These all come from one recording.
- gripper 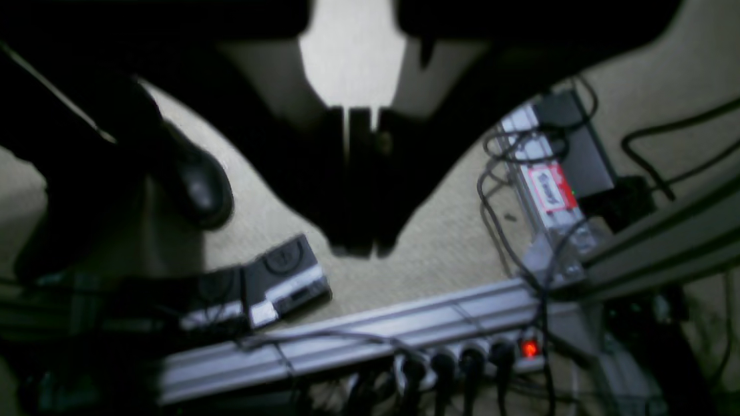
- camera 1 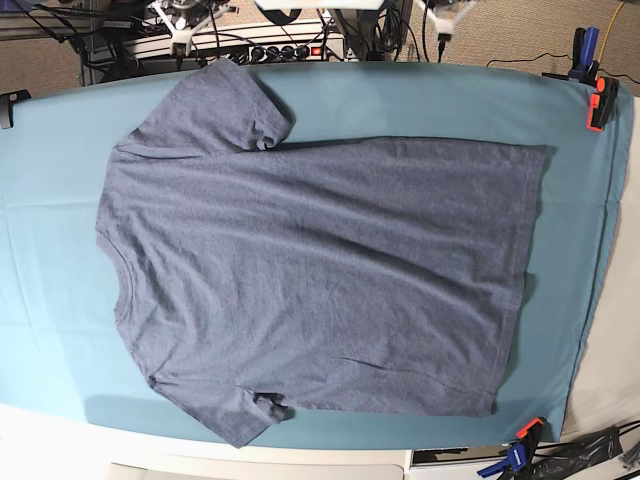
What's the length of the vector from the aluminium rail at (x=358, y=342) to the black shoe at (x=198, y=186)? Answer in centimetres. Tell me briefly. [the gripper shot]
Straight line: 39.4 cm.
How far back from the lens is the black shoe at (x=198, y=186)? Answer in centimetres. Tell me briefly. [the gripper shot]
Somewhere near 62.9 cm.
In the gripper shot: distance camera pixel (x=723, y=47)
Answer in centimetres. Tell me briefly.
I'd estimate 73.8 cm.
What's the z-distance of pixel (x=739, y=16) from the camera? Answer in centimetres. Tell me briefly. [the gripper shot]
That's 76.5 cm.
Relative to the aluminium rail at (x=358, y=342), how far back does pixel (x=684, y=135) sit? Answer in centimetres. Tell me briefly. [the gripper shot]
by 15.7 cm
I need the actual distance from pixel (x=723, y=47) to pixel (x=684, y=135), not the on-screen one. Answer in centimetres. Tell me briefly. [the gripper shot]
I'd say 24.9 cm.
